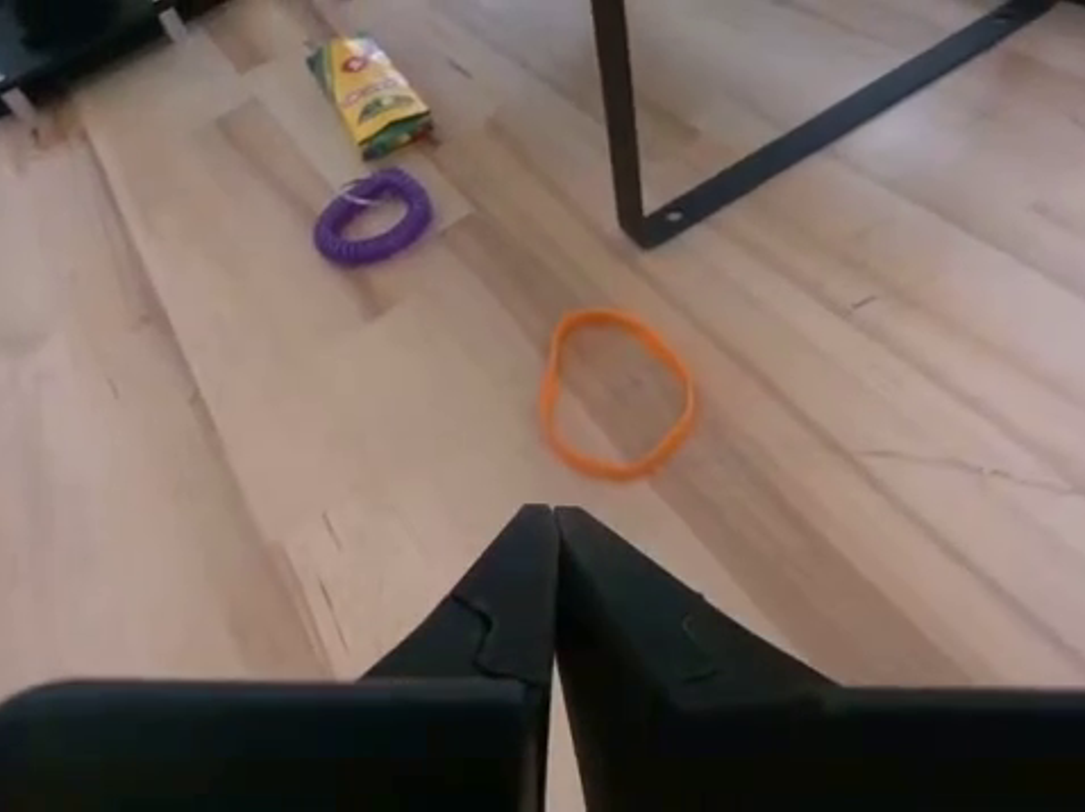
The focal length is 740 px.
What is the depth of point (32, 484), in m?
0.280
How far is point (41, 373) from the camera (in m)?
0.315
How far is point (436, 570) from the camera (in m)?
0.223
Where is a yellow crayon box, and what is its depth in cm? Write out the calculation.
Position in the image: (375, 98)
Edges: (341, 110), (401, 74)
Size in the image = sqrt((401 - 341)^2 + (110 - 74)^2) = 70 px
Real size ≈ 3.5 cm
Distance = focal length * real size / size in the image = 740 * 3.5 / 70 = 37.0 cm
